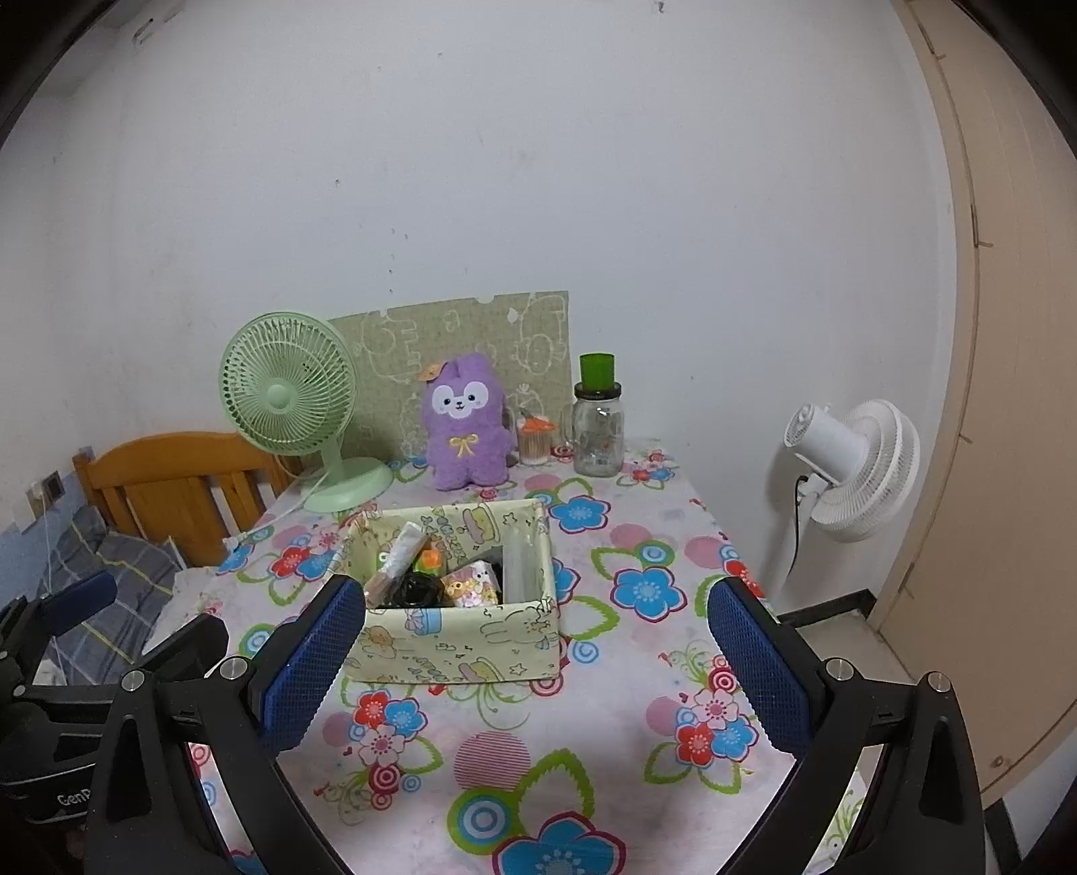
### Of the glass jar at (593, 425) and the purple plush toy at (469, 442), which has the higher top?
The purple plush toy is taller.

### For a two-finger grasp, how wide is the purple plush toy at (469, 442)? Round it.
Probably around 12 centimetres.

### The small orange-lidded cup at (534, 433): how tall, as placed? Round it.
Its top is 8 centimetres up.

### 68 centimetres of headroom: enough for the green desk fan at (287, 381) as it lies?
Yes

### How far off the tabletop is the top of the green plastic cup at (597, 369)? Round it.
Its top is 18 centimetres up.

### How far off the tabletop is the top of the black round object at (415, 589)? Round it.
It reaches 12 centimetres.

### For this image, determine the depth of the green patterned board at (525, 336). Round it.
69 centimetres from the camera.

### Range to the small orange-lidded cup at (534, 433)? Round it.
Looks like 66 centimetres.

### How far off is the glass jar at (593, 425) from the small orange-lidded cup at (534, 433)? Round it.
About 10 centimetres, straight-line.

